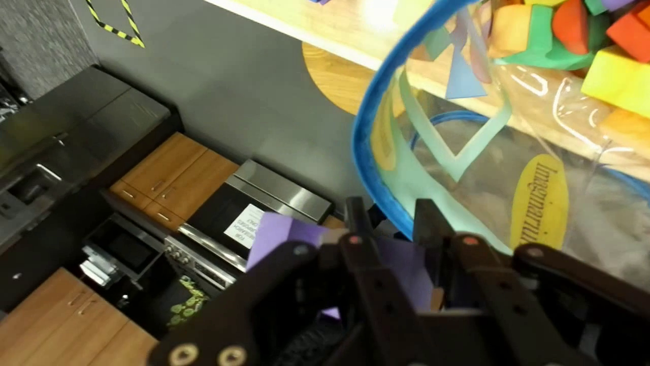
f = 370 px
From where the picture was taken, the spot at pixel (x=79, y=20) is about 293.5cm away.
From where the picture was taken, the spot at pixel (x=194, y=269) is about 248.1cm away.
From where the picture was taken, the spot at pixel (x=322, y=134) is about 236.3cm away.
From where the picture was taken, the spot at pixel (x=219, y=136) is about 298.0cm away.
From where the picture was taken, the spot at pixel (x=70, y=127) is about 283.1cm away.
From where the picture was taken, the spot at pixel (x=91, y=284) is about 275.3cm away.
